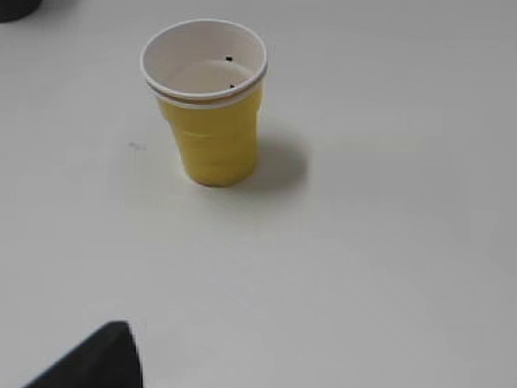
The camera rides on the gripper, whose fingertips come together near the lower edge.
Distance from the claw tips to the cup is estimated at 0.324 metres.
